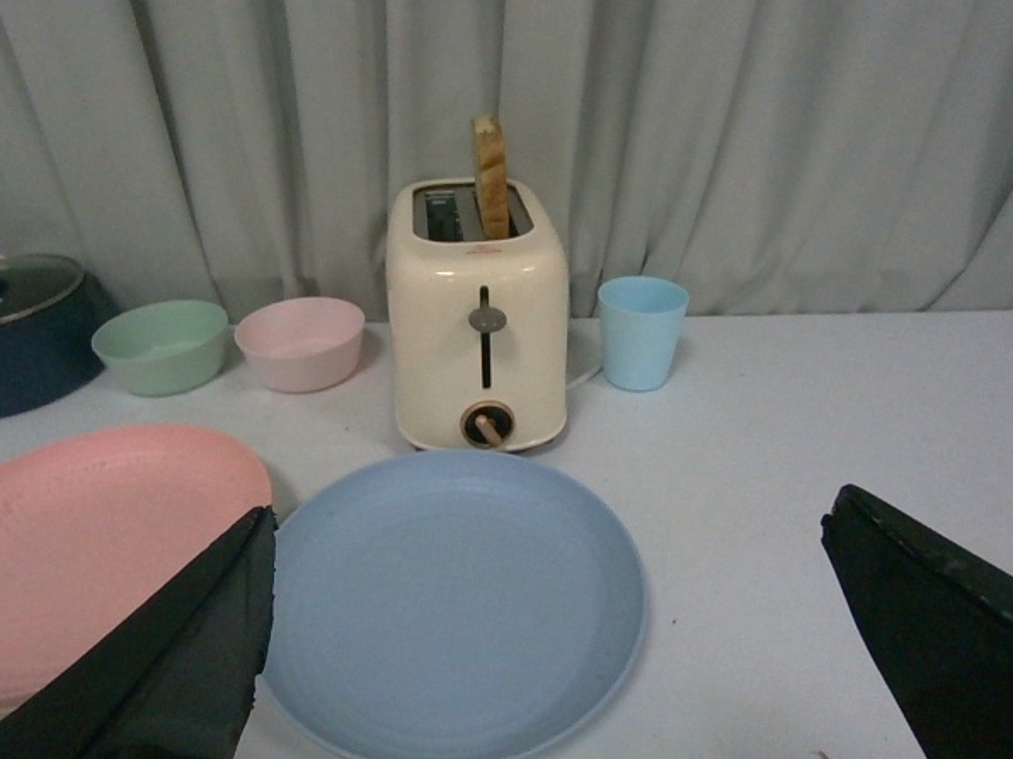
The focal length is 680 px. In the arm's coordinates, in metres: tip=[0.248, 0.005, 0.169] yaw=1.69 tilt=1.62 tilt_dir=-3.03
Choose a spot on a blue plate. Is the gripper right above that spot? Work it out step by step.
Blue plate: pixel (450, 606)
Spot straight below the gripper: below the image
Error right in the image ≈ -0.026 m
Error up in the image ≈ 0.209 m
Image right, in the arm's axes = (cos(yaw), sin(yaw)) = (cos(1.69), sin(1.69)) = (-0.119, 0.993)
Image up, in the arm's axes = (-sin(yaw), cos(yaw)) = (-0.993, -0.119)
Move = error right * image right + error up * image up = -0.026 * (-0.119, 0.993) + 0.209 * (-0.993, -0.119) = (-0.204, -0.051) m
New position = tip + move = (0.248, 0.005) + (-0.204, -0.051) = (0.044, -0.046) m
Length of the move = sqrt((-0.204)^2 + (-0.051)^2) = 0.210 m
Lined up (within 0.02 m)? 0.210 >= 0.02, so no
